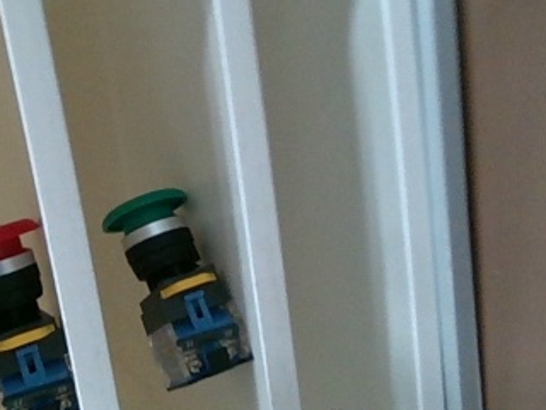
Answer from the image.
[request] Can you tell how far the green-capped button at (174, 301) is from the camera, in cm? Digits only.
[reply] 25.9
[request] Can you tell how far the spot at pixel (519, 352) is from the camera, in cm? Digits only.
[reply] 26.3
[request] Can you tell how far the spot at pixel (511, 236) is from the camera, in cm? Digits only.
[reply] 25.5
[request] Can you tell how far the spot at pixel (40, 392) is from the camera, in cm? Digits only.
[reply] 23.2
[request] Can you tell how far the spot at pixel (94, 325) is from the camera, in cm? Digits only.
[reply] 19.5
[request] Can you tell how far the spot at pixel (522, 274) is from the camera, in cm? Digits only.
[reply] 25.4
